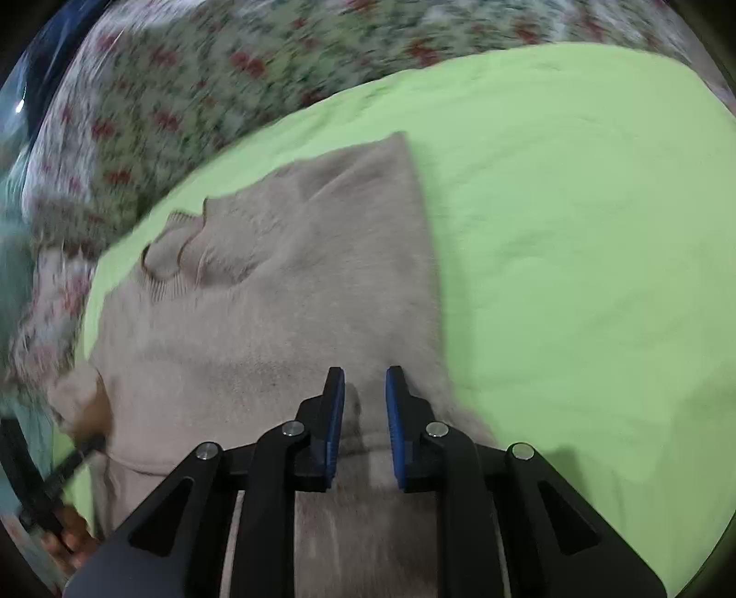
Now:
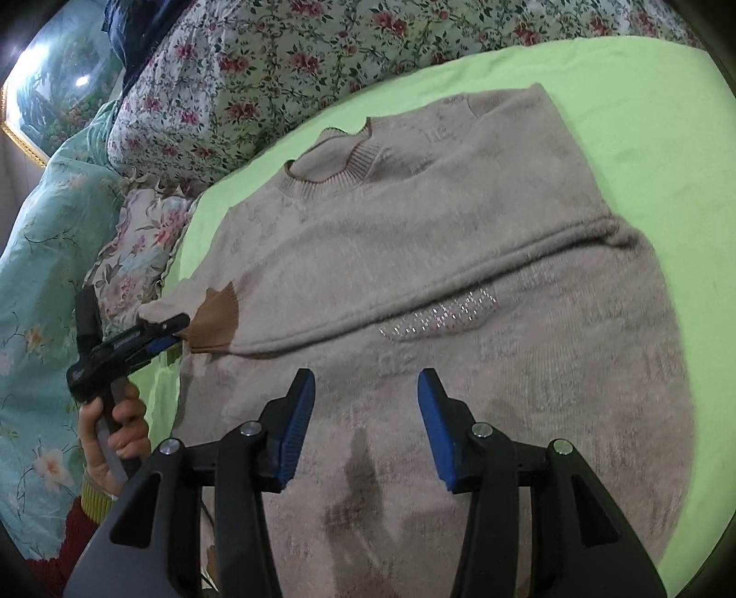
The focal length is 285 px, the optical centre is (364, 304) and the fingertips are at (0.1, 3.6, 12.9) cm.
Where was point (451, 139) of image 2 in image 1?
[278, 230]
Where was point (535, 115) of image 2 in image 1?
[379, 191]
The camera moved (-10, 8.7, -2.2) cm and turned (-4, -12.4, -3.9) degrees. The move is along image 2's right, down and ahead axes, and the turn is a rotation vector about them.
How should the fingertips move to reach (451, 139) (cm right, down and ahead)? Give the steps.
In image 1: (278, 230)
Lens distortion: too large to triangulate
Depth by eye ≈ 22.5 cm
Right of the camera ≈ 8.2 cm
Down from the camera ≈ -15.4 cm
From the fingertips = (right, down, depth) - fingertips = (8.2, -15.4, 22.5) - (0.1, 3.6, 12.9) = (8.1, -19.0, 9.6) cm
If I closed now, would that point be between the fingertips? no
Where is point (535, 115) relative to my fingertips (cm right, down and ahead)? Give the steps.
In image 1: (379, 191)
Lens distortion: too large to triangulate
Depth by eye ≈ 16.9 cm
Right of the camera ≈ 14.6 cm
Down from the camera ≈ -16.1 cm
From the fingertips = (right, down, depth) - fingertips = (14.6, -16.1, 16.9) - (0.1, 3.6, 12.9) = (14.5, -19.7, 4.0) cm
If I closed now, would that point be between the fingertips? no
